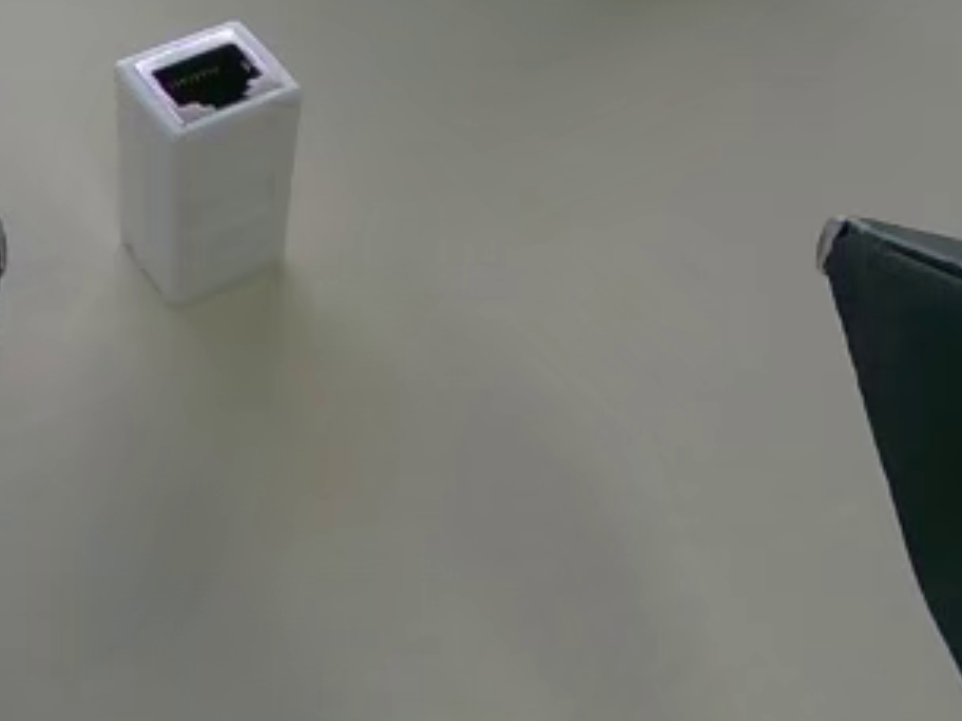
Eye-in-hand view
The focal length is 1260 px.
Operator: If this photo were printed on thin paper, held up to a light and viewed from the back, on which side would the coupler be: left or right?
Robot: right
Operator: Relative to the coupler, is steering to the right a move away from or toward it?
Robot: away from
